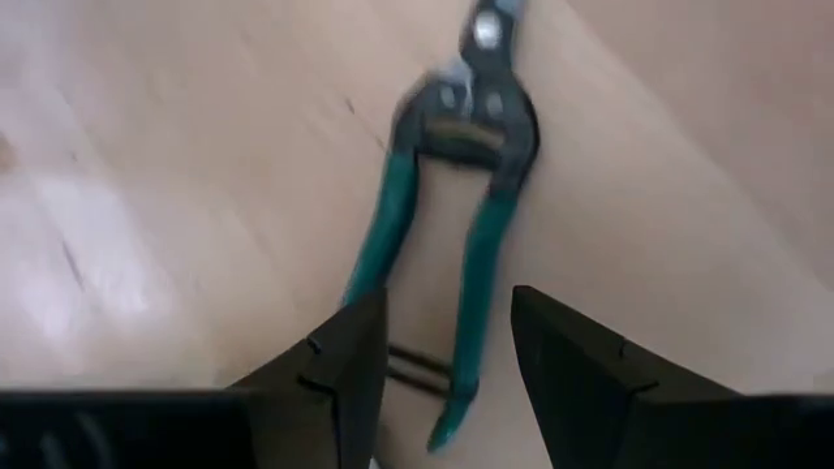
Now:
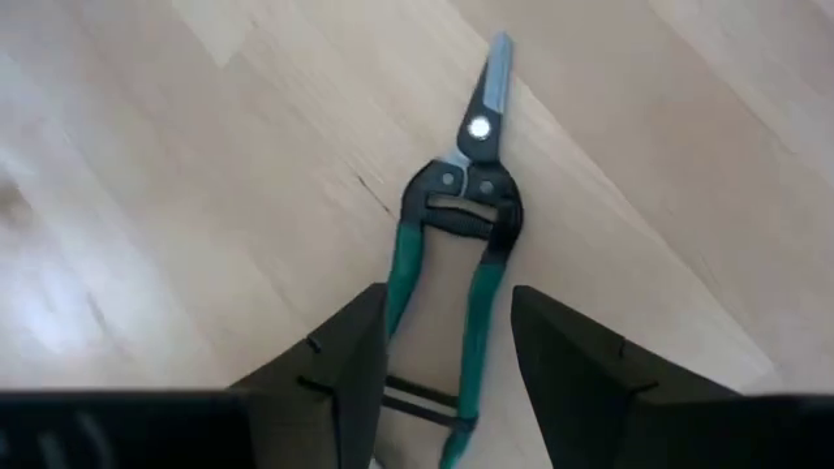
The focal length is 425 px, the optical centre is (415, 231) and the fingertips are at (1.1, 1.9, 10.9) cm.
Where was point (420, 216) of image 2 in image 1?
[414, 145]
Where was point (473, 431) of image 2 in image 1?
[470, 405]
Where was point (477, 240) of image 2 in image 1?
[481, 169]
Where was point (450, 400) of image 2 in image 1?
[444, 369]
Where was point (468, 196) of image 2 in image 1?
[471, 117]
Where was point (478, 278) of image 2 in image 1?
[481, 221]
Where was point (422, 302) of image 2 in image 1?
[416, 243]
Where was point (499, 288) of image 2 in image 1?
[507, 233]
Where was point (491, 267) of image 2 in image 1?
[498, 208]
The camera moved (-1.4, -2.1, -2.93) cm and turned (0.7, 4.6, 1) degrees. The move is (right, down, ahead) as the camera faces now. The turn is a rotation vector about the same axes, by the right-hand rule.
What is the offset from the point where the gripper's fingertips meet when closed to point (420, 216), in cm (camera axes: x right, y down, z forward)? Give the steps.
Match in image 1: (414, 145)
Lens distortion: small
Without the rotation = (414, 145) rotated by (-0.7, -4.6, -1) degrees = (378, 150)
Disparity in y = 150 - 216 = -66 px
Pixels from centre = 150 - 231 = -81 px
Depth = (focal length · move down - pixels from centre · move ahead) / disparity = (425 · (-2.1) - (-81) · (-2.93)) / (-66) = (-892.5 - 237.33) / (-66) = -1129.83 / (-66) = 17.1 cm
Right of the camera = (x - centre x) · depth / focal length = (420 - 415) · 17.1 / 425 = 0.2 cm
Down from the camera = (y - centre y) · depth / focal length = (216 - 231) · 17.1 / 425 = -0.6 cm
From the fingertips = (right, down, depth) - fingertips = (0.2, -0.6, 17.1) - (1.1, 1.9, 10.9) = (-0.9, -2.5, 6.2) cm
Between the fingers? no
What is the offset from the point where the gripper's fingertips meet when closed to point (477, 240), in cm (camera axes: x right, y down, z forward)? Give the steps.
Match in image 1: (481, 169)
Lens distortion: small
Without the rotation = (481, 169) rotated by (-0.7, -4.6, -1) degrees = (445, 174)
Disparity in y = 174 - 240 = -66 px
Pixels from centre = 174 - 231 = -57 px
Depth = (focal length · move down - pixels from centre · move ahead) / disparity = (425 · (-2.1) - (-57) · (-2.93)) / (-66) = (-892.5 - 167.01) / (-66) = -1059.51 / (-66) = 16.1 cm
Right of the camera = (x - centre x) · depth / focal length = (477 - 415) · 16.1 / 425 = 2.3 cm
Down from the camera = (y - centre y) · depth / focal length = (240 - 231) · 16.1 / 425 = 0.3 cm
From the fingertips = (right, down, depth) - fingertips = (2.3, 0.3, 16.1) - (1.1, 1.9, 10.9) = (1.2, -1.6, 5.2) cm
Between the fingers? no
